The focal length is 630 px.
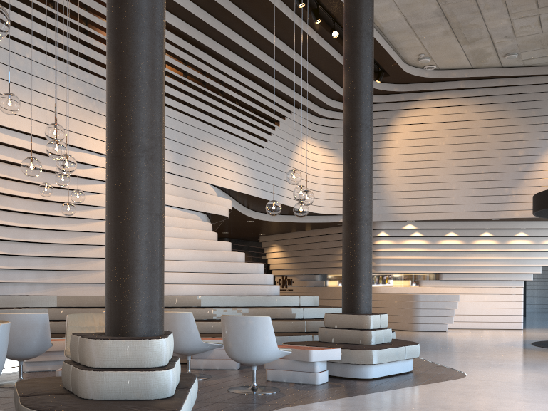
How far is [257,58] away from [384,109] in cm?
466

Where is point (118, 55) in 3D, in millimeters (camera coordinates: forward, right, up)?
(4022, -966, 923)

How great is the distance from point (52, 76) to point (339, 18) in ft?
19.4

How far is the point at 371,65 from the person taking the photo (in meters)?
8.18

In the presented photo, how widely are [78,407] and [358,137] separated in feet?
18.0

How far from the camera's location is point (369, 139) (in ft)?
26.3

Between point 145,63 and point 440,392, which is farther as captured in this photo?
point 440,392

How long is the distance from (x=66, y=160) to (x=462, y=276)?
13073mm

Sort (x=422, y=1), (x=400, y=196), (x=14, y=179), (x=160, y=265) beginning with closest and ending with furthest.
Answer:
1. (x=160, y=265)
2. (x=14, y=179)
3. (x=422, y=1)
4. (x=400, y=196)

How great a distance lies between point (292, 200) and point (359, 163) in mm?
6544

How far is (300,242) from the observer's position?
60.9ft

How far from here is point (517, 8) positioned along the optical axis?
1225 cm

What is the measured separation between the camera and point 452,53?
14.4 m

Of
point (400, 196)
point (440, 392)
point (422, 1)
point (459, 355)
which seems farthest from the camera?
point (400, 196)

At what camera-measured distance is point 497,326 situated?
16219mm

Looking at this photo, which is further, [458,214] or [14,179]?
[458,214]

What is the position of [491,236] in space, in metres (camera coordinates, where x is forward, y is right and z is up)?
(15.92, 5.40, -0.78)

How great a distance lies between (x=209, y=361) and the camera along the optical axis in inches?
302

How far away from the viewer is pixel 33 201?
8124 millimetres

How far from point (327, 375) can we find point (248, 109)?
11362 mm

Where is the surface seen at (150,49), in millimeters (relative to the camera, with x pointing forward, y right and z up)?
(4054, -776, 962)

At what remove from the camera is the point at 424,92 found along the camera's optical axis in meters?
15.8

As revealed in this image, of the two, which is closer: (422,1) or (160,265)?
(160,265)
